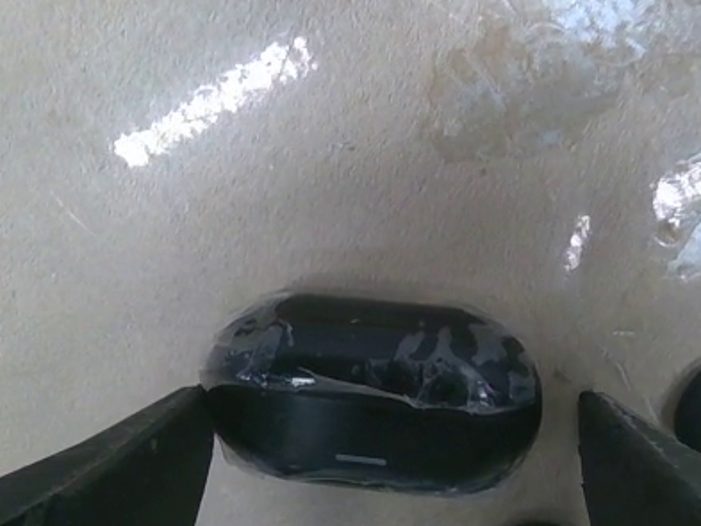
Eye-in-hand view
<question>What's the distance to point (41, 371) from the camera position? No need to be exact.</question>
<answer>Around 0.17 m.</answer>
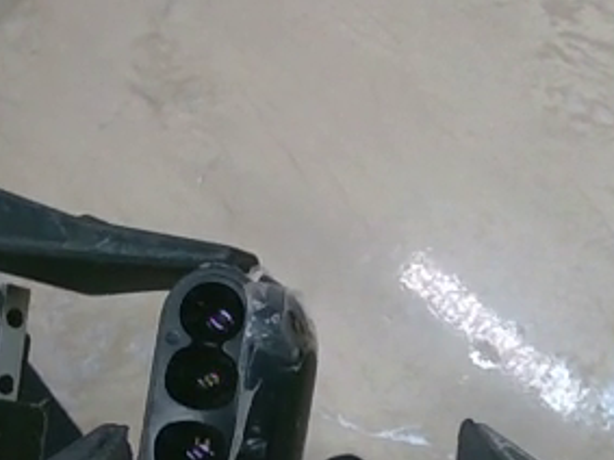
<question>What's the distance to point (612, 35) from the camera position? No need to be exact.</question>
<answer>Around 0.44 m.</answer>
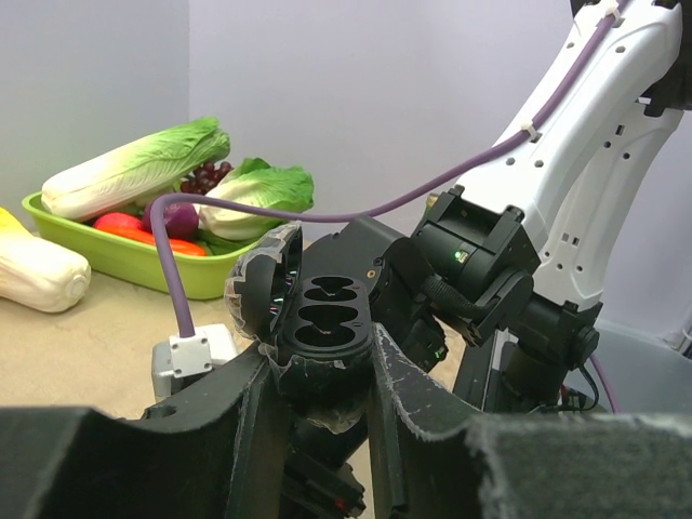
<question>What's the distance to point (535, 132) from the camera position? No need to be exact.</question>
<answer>Around 0.28 m.</answer>
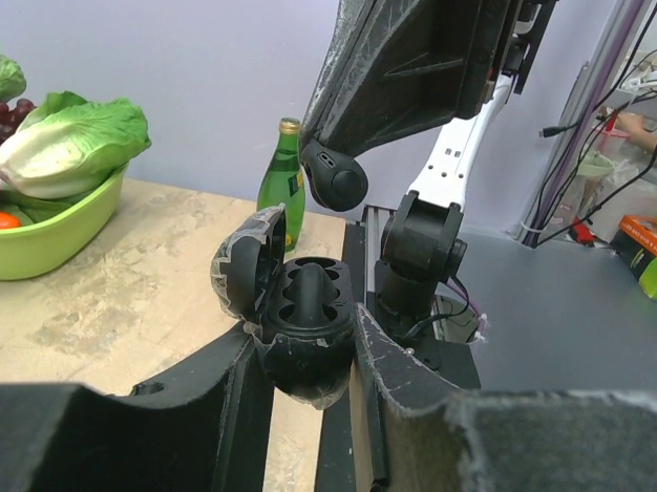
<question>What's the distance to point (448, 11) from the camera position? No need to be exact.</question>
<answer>Around 0.15 m.</answer>
